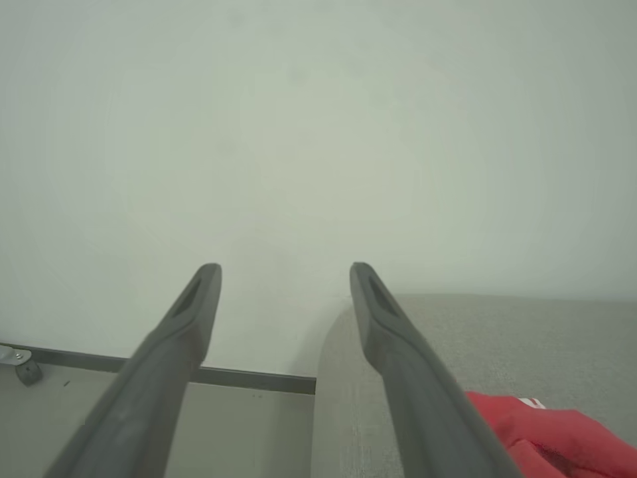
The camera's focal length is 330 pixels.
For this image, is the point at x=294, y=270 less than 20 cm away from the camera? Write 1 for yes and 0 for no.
0

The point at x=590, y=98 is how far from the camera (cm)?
about 40.3 cm

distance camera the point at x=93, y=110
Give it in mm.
about 465 mm

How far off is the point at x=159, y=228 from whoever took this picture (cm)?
about 54.1 cm

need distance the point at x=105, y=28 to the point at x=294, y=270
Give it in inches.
about 16.8 in

